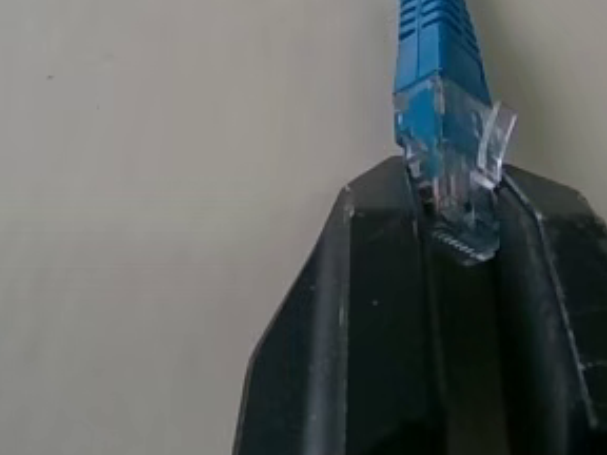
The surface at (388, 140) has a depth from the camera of 0.103 m.
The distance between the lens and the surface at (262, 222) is 0.099 m.
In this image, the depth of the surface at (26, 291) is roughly 0.097 m.
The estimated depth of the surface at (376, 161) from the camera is 0.102 m.
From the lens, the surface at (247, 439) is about 0.066 m away.
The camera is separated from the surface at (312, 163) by 0.102 m.
